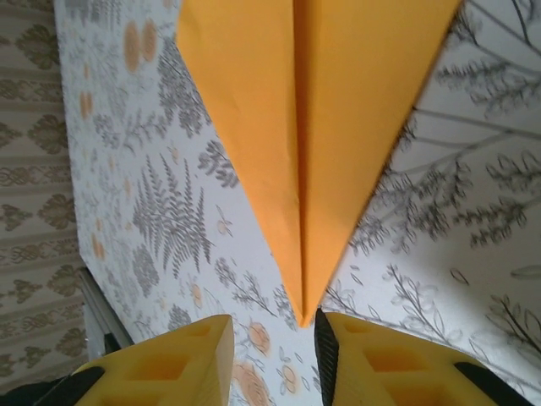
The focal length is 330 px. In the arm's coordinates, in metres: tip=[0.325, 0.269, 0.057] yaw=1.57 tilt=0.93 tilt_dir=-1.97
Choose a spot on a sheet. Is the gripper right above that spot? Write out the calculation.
Sheet: at (440, 266)
Spot straight below the gripper: (370, 289)
Offset right in the picture ≈ 0.025 m
Offset up in the picture ≈ 0.014 m
Picture right, in the arm's axes = (cos(yaw), sin(yaw)) = (cos(1.57), sin(1.57)) = (0.001, 1.000)
Picture up, in the arm's axes = (-sin(yaw), cos(yaw)) = (-1.000, 0.001)
Move = offset right × picture right + offset up × picture up = 0.025 × (0.001, 1.000) + 0.014 × (-1.000, 0.001) = (-0.014, 0.025) m
Goal = tip + move = (0.325, 0.269) + (-0.014, 0.025) = (0.311, 0.294) m
Distance to move = √((-0.014)² + 0.025²) = 0.029 m
Lined up (within 0.02 m)? 0.029 ≥ 0.02, so no
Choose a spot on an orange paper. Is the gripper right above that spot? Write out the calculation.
Orange paper: at (308, 85)
Spot straight below the gripper: (370, 289)
Offset right in the picture ≈ -0.024 m
Offset up in the picture ≈ 0.075 m
Picture right, in the arm's axes = (cos(yaw), sin(yaw)) = (cos(1.57), sin(1.57)) = (0.001, 1.000)
Picture up, in the arm's axes = (-sin(yaw), cos(yaw)) = (-1.000, 0.001)
Move = offset right × picture right + offset up × picture up = -0.024 × (0.001, 1.000) + 0.075 × (-1.000, 0.001) = (-0.075, -0.024) m
Goal = tip + move = (0.325, 0.269) + (-0.075, -0.024) = (0.250, 0.245) m
Distance to move = √((-0.075)² + (-0.024)²) = 0.079 m
Lined up (within 0.02 m)? 0.079 ≥ 0.02, so no
